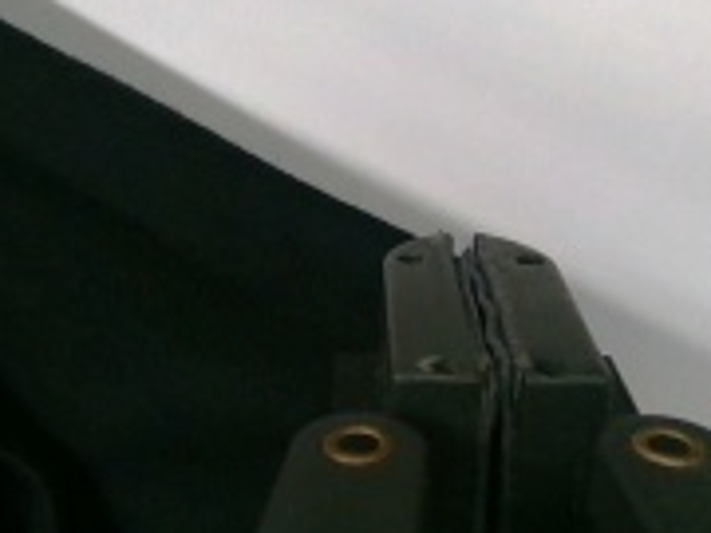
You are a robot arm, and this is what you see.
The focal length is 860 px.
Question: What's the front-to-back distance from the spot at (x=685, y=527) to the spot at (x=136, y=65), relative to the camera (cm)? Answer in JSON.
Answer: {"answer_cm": 20.5}

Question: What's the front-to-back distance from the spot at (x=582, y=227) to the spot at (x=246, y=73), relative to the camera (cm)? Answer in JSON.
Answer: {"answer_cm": 4.3}

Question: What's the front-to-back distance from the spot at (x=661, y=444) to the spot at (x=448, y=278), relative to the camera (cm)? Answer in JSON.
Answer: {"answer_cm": 3.2}

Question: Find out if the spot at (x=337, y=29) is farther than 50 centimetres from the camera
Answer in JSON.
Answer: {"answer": false}

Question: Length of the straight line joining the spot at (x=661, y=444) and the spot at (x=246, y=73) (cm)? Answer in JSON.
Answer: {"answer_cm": 20.7}

